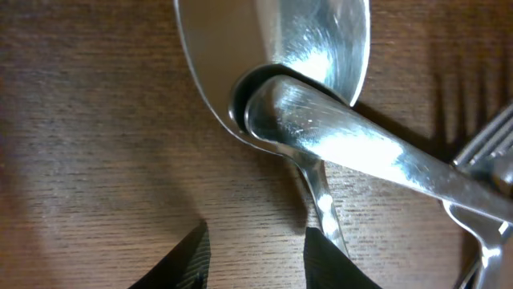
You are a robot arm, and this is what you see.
**From the camera's view, which side of the metal fork at column 489, row 147 should I push, right or left, to slide it away from the long metal handle at column 298, row 120?
A) left
B) right**
A

**If you're looking at the metal fork at column 489, row 147 in the image and want to look at the long metal handle at column 298, row 120 next, which way do you shift your gaze, left or right?
A) left
B) right**
A

